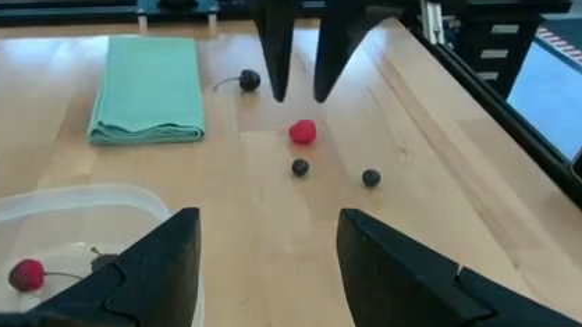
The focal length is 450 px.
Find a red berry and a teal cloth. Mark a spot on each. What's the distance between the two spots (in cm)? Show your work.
Red berry: at (27, 273), depth ≈ 30.5 cm
Teal cloth: at (148, 106), depth ≈ 47.4 cm
Offset in the image plane ≈ 14.0 cm
Depth offset = 47.4 - 30.5 = 16.9 cm
Distance = sqrt(offset in the image plane^2 + depth offset^2) = sqrt(14.0^2 + 16.9^2) = 21.9 cm
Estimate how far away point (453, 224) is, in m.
0.366
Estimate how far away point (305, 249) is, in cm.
34.4
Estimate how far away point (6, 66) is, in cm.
58.1
